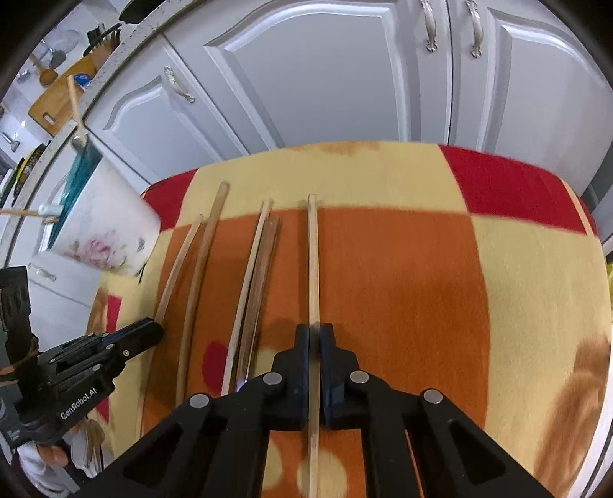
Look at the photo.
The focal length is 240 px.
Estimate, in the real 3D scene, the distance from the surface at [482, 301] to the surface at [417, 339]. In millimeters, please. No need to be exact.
about 45 mm
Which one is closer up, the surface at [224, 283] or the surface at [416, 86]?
the surface at [224, 283]
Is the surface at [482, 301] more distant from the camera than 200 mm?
no
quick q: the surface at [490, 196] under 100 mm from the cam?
no
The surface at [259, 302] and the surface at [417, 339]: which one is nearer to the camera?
the surface at [417, 339]
